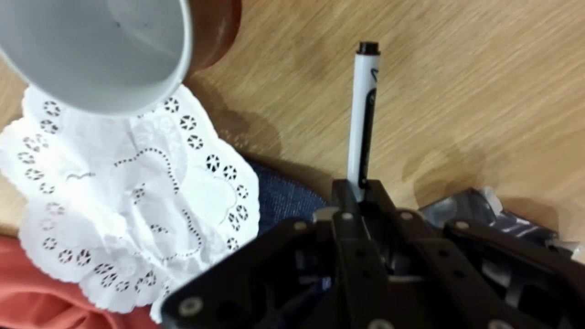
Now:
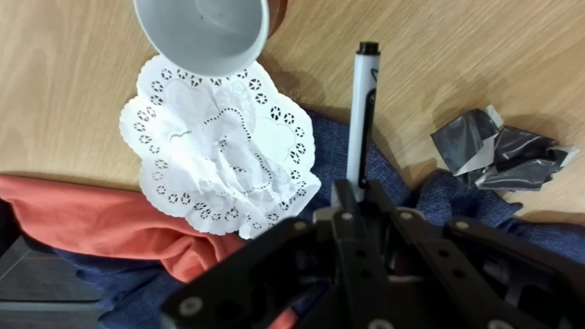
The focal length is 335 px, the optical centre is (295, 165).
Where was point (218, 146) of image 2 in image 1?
[132, 197]
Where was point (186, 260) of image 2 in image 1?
out of view
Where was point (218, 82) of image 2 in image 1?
[139, 113]
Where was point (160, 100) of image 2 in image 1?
[54, 128]
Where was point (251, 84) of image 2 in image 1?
[183, 121]
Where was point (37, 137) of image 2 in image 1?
out of view
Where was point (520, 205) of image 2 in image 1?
hidden
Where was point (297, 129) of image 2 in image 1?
[239, 187]
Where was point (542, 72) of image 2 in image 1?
[551, 152]
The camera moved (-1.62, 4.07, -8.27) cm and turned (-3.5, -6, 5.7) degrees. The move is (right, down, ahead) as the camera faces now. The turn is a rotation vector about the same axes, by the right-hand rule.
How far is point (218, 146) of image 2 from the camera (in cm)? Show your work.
In image 1: (132, 197)
Lens distortion: small
Without the rotation = (132, 197) rotated by (3.5, 6, -5.7) degrees = (177, 189)
Disparity in y = 189 - 146 = 43 px
Pixels from centre = 189 - 165 = 24 px
Depth = (focal length × move down - pixels from centre × move ahead) / disparity = (335 × 4.07 - 24 × (-8.27)) / 43 = (1363.45 - (-198.48)) / 43 = 1561.93 / 43 = 36.3 cm
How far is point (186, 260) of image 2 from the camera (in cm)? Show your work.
In image 1: out of view, so can't triangulate
Depth by eye ≈ 42.3 cm
